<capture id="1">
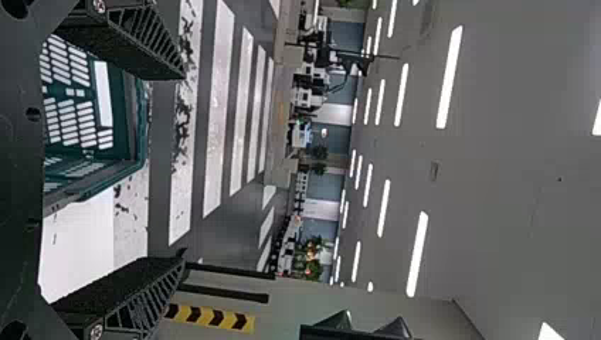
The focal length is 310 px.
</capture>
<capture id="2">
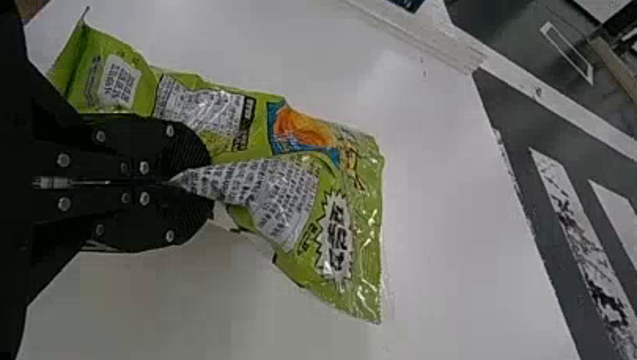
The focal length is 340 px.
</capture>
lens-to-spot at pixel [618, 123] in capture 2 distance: 4.30m
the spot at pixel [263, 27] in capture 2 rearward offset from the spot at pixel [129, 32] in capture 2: 0.11m
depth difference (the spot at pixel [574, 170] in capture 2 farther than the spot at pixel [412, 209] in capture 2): 2.38m
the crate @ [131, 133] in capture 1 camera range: 0.43m
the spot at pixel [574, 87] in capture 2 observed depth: 4.22m
